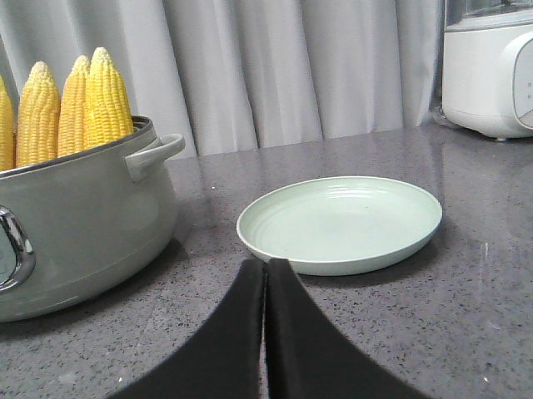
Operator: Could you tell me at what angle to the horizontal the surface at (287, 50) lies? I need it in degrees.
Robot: 87
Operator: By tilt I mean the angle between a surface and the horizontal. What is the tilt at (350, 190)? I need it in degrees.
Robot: 34
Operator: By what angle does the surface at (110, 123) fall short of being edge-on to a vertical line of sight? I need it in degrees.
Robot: 25
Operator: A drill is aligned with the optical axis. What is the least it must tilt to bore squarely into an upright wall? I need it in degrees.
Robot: 21
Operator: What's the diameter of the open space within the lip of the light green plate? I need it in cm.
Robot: 19
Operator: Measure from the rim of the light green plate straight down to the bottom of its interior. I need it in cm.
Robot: 2
